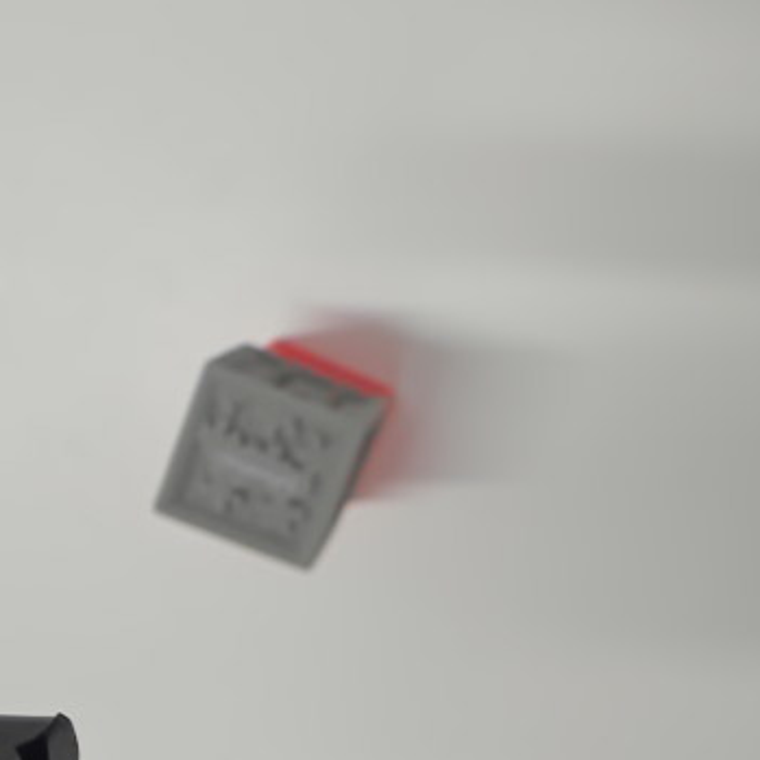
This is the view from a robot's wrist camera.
Do you know how wide the grey speckled cube near (275,436) is? (in millimeters) Number only.
Answer:
56
What's the camera depth reading for the grey speckled cube near (275,436)? (in millimeters) Number only.
Answer:
356
